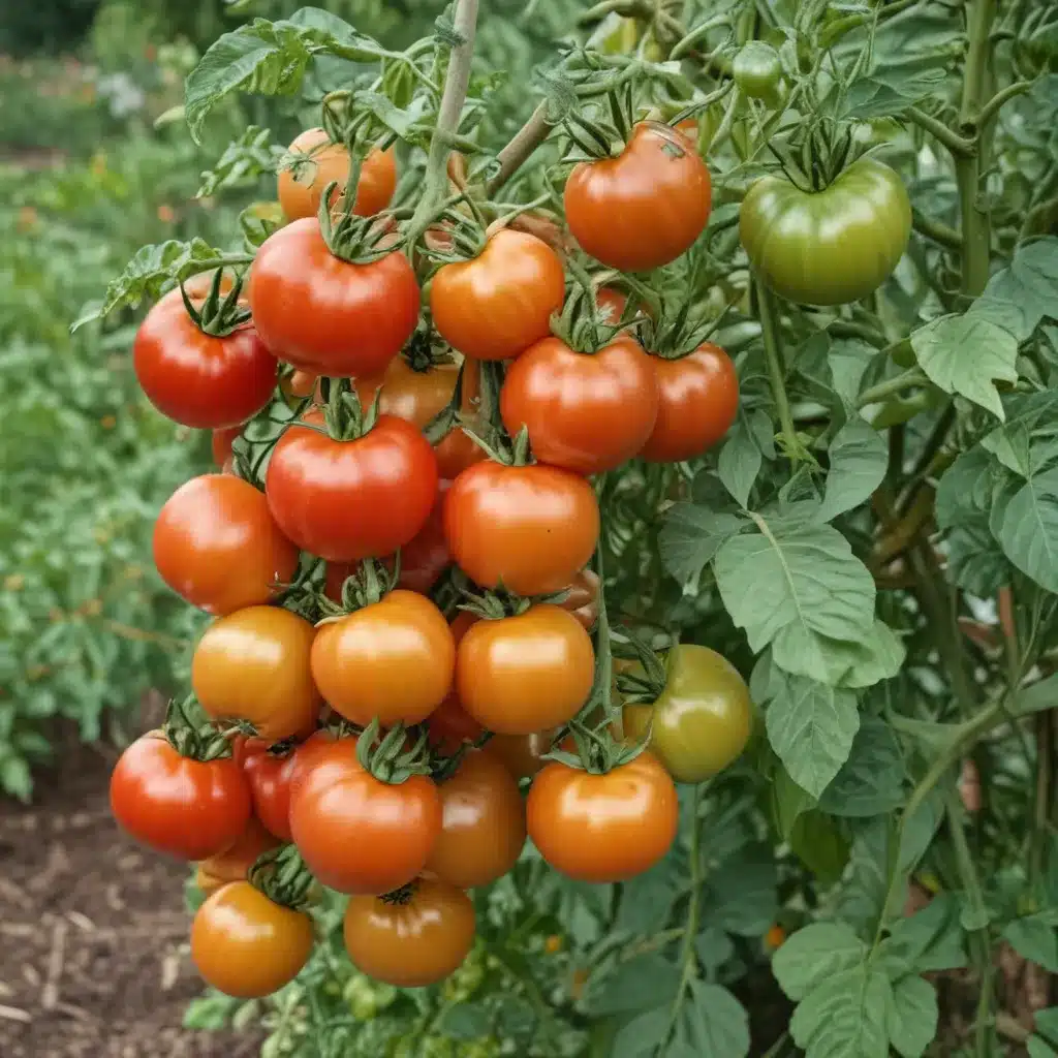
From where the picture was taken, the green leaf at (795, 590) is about 82.5 centimetres away.
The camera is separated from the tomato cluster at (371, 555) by 81.7 centimetres.
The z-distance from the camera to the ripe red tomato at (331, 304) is 77.9 centimetres.
